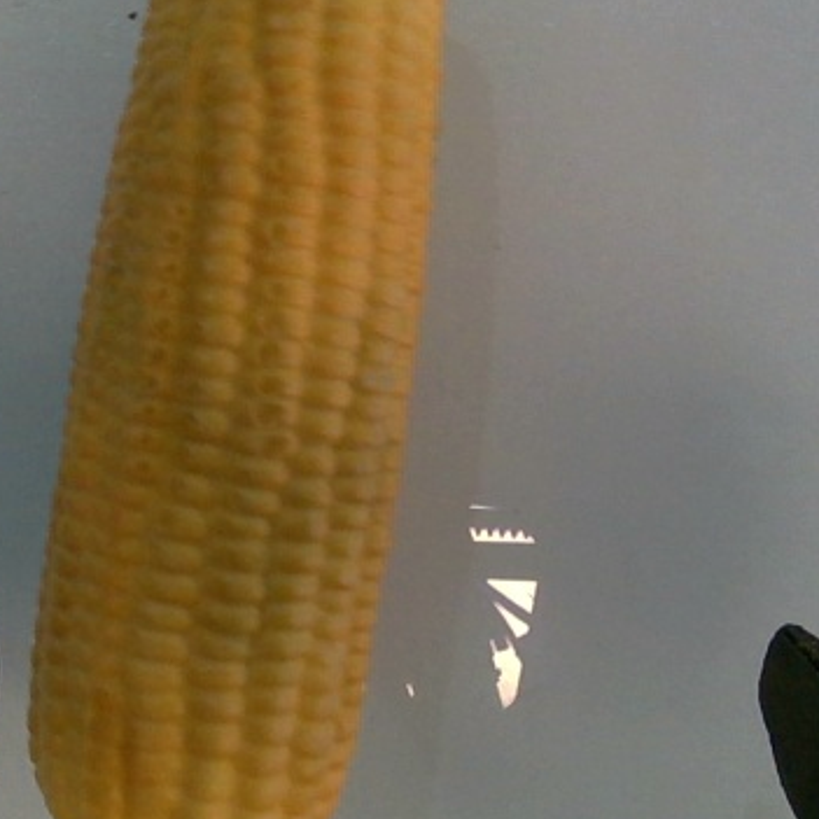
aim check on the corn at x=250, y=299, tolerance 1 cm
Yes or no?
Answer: No.
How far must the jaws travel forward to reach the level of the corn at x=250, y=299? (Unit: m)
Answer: That'd be 0.036 m.
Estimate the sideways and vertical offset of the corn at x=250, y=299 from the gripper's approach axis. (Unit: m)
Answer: You'd move 0.014 m to the left and 0.027 m up.
